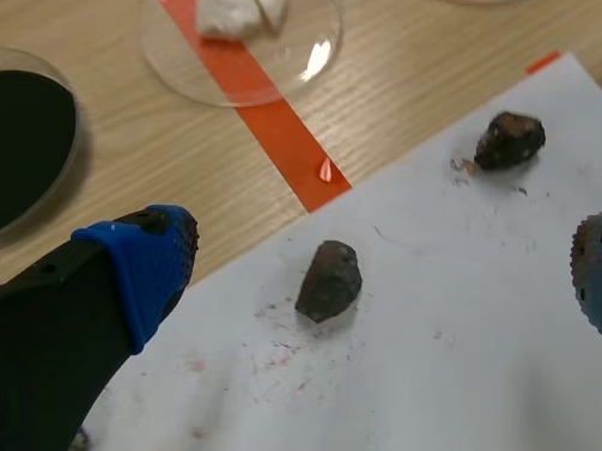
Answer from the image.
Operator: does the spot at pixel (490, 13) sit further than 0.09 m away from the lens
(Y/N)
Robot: Y.
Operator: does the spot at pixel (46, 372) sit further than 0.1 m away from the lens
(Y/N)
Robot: N.
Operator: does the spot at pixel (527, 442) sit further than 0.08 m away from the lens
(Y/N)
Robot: Y.
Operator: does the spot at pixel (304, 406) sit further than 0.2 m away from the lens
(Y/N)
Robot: N.
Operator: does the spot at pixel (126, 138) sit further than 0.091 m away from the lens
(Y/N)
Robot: Y.
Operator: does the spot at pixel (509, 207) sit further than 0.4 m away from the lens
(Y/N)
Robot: N.
